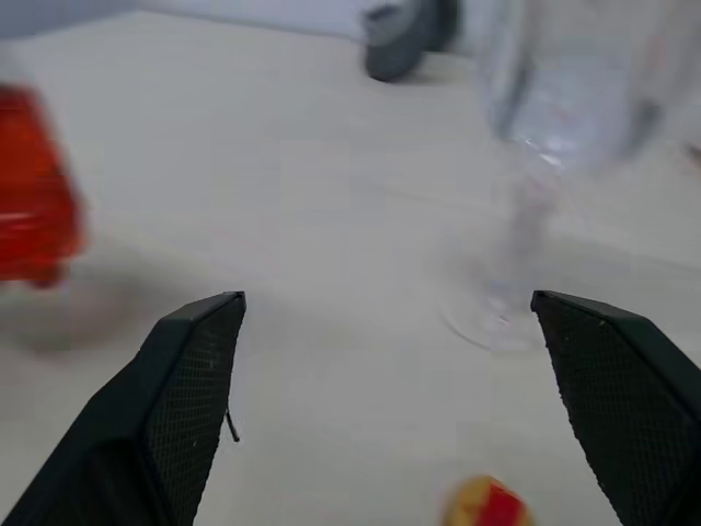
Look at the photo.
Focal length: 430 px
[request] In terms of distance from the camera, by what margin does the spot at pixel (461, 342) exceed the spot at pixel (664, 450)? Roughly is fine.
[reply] 176 mm
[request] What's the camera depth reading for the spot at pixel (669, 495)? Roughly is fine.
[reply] 62 mm
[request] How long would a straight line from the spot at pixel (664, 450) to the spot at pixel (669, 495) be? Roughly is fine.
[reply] 6 mm
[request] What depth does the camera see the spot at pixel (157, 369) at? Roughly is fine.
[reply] 65 mm
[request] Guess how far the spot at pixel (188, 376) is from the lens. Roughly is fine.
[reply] 70 mm
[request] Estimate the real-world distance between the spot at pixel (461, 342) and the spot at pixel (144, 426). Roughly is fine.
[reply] 205 mm
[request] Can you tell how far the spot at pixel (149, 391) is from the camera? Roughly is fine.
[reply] 61 mm
